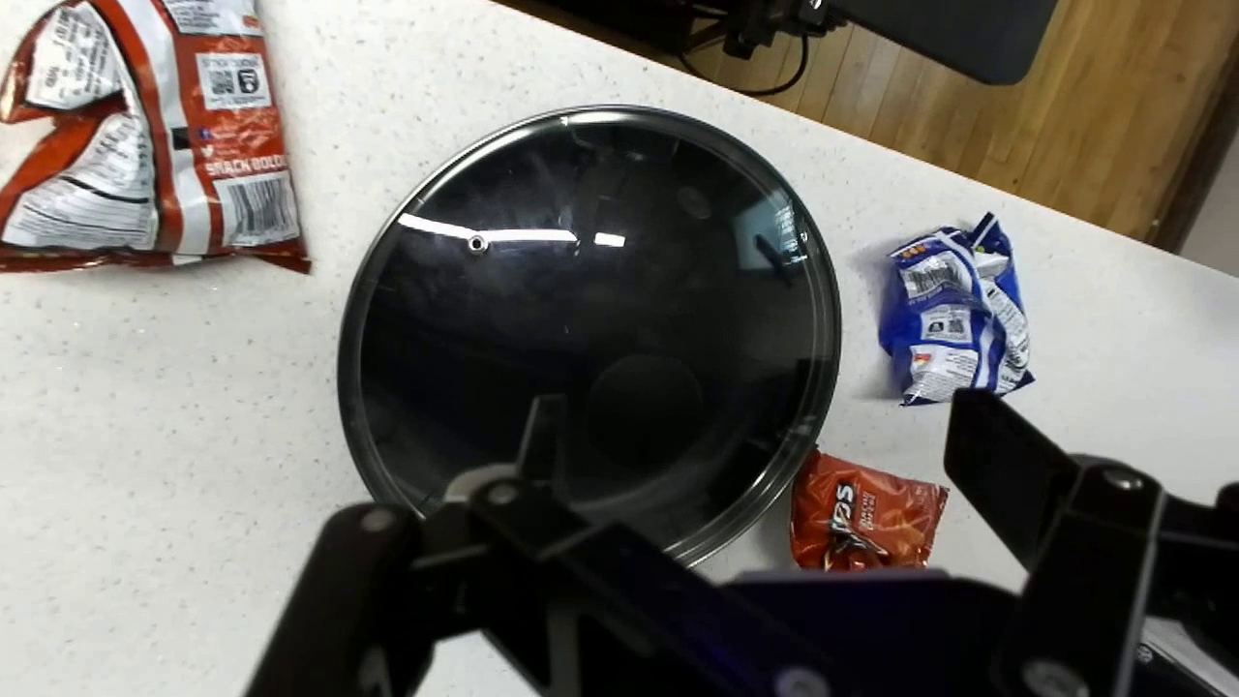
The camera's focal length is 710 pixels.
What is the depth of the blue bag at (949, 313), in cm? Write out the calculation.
Actual span ≈ 10.0 cm
Edges: (878, 328), (1021, 298)
Apparent span = √((1021 − 878)² + (328 − 298)²) = 146 px
Distance from the camera = focal length × actual span ÷ apparent span = 710 × 10.0 ÷ 146 = 48.6 cm
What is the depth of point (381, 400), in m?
0.361
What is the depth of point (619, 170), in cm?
36.3
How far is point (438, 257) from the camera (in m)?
0.347
